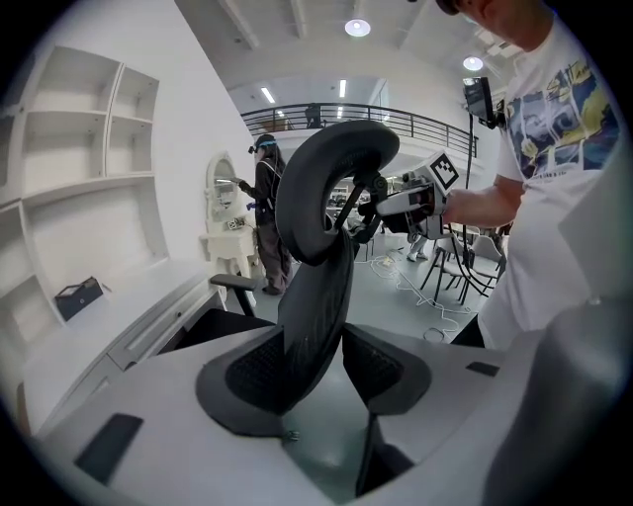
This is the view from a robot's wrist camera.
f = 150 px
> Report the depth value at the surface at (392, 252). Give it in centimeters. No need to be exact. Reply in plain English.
The distance from the camera to the surface at (392, 252) is 279 centimeters.
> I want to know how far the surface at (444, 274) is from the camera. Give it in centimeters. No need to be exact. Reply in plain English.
The distance from the camera to the surface at (444, 274) is 193 centimeters.
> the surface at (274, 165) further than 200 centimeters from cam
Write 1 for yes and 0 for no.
0
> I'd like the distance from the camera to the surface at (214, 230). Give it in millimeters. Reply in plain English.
The range from the camera to the surface at (214, 230) is 1301 millimeters.
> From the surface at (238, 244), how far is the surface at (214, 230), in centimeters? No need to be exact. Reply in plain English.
Between the surface at (238, 244) and the surface at (214, 230), the distance is 38 centimeters.
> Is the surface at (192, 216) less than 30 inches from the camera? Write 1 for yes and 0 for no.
0
